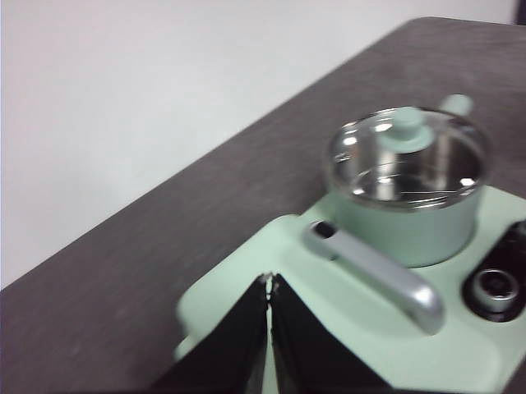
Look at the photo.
* **axial distance tip to the lid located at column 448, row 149:** 30 cm
* **the lid L-R distance from jaws:** 20 cm right
